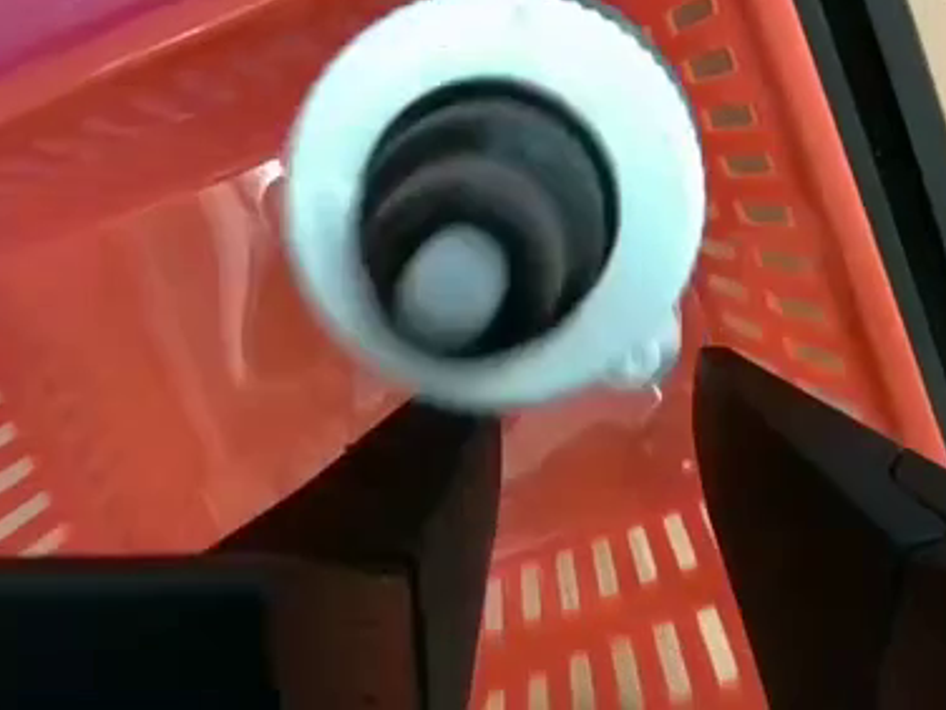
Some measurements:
Looking at the orange slotted plastic bin near (64, 431), you'd find the gripper off to the right in this shot.
Looking at the white-capped bottle near (489, 195), you'd find the gripper off to the right in this shot.
toward the orange slotted plastic bin near (64, 431), the camera-relative depth direction for the white-capped bottle near (489, 195): farther
the on-screen vertical direction for getting the orange slotted plastic bin near (64, 431) to the white-capped bottle near (489, 195) is up
